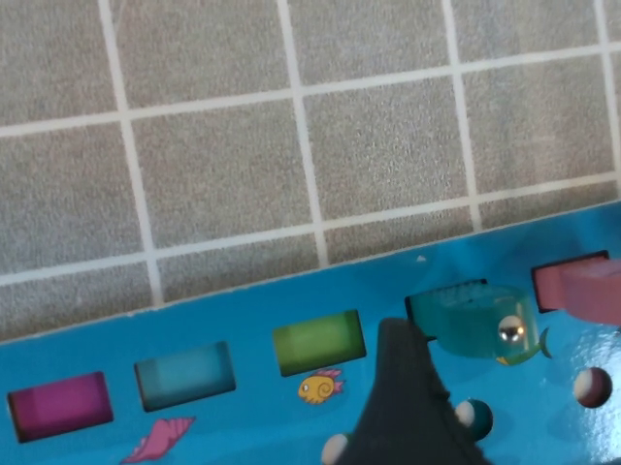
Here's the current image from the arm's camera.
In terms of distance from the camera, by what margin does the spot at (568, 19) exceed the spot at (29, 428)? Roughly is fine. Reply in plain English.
Depth difference is 1 inch.
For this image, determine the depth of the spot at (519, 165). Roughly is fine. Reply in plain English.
Maybe 7 inches.
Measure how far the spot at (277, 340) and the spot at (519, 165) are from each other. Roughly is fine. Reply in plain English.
My estimate is 4 inches.
